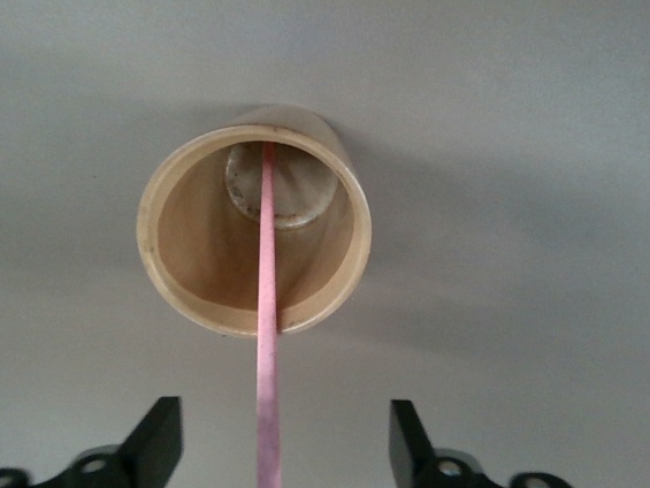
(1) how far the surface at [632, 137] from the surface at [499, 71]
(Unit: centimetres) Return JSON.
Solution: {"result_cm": 9.4}
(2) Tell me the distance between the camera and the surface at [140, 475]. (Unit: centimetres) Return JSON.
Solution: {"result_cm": 11.6}
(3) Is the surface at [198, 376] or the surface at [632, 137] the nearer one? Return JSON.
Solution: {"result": "surface at [632, 137]"}
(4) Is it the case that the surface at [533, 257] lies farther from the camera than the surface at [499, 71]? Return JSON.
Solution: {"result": true}
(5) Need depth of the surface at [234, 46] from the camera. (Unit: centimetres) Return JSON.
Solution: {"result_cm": 25.1}
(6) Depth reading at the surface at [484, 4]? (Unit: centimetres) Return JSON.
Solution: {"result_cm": 24.7}
